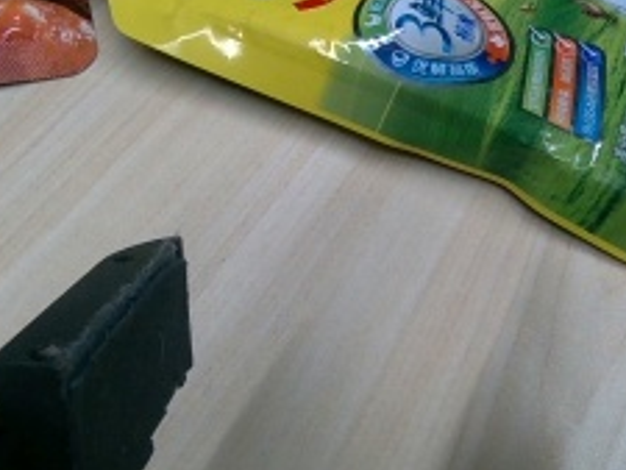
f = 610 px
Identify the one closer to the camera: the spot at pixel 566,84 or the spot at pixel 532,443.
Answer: The spot at pixel 532,443.
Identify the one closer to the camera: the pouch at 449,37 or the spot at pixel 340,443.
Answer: The spot at pixel 340,443.
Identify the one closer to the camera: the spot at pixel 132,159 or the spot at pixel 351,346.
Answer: The spot at pixel 351,346.
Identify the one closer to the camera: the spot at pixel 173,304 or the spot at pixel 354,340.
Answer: The spot at pixel 173,304.
